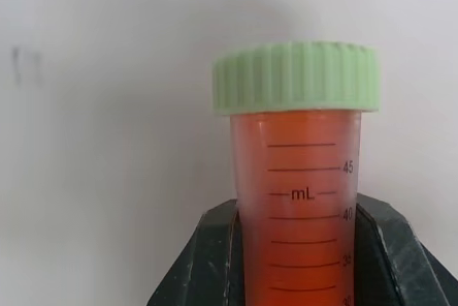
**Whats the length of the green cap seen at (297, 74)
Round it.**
Approx. 3 cm.

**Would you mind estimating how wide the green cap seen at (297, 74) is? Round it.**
Approx. 1 cm.

